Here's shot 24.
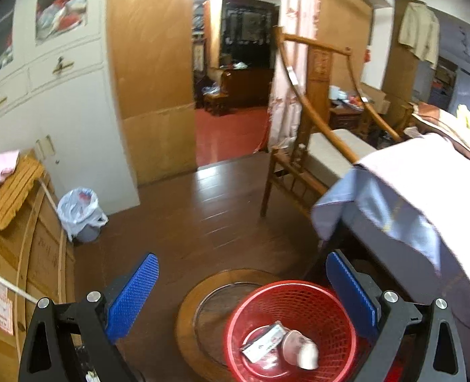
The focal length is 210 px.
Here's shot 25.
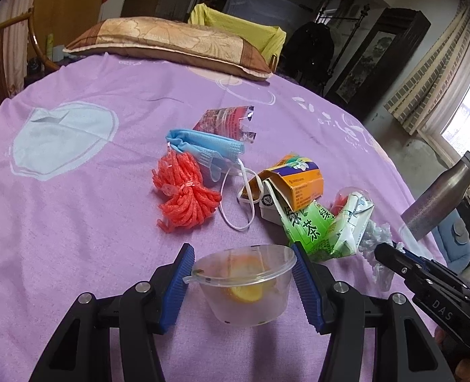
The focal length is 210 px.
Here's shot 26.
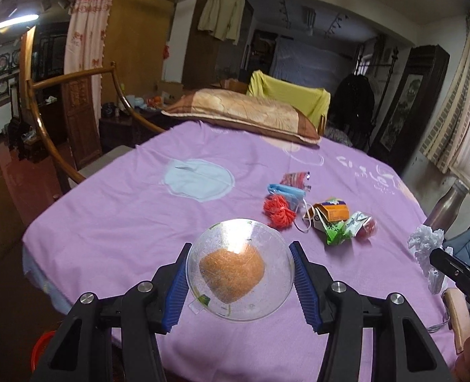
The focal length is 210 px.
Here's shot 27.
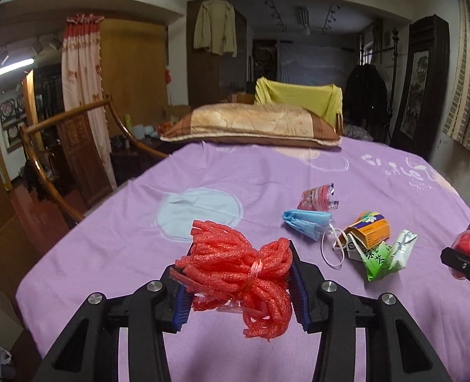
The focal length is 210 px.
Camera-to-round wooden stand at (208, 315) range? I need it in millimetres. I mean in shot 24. 414
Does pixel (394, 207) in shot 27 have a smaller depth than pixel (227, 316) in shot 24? yes
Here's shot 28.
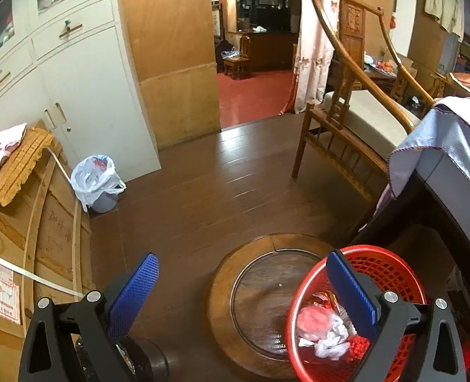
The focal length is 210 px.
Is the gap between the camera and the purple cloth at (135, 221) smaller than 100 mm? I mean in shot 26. no
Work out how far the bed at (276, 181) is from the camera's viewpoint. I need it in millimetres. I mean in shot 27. 443
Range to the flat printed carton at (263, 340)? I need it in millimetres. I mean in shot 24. 323
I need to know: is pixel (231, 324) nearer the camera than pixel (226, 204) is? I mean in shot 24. yes
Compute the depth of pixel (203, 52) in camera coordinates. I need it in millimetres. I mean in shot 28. 1102
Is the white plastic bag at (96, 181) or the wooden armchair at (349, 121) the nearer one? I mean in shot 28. wooden armchair
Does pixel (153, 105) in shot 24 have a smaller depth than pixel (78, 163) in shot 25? no
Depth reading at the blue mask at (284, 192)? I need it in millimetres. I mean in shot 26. 379
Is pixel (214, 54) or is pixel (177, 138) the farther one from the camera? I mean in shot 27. pixel (214, 54)
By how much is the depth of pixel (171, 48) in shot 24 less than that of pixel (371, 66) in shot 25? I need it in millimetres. 217
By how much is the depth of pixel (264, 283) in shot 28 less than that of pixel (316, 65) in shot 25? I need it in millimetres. 1516
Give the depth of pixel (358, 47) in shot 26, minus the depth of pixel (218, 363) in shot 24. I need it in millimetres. 2939
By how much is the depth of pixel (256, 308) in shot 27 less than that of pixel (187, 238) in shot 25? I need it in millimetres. 74
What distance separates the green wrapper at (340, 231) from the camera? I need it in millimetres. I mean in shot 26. 294
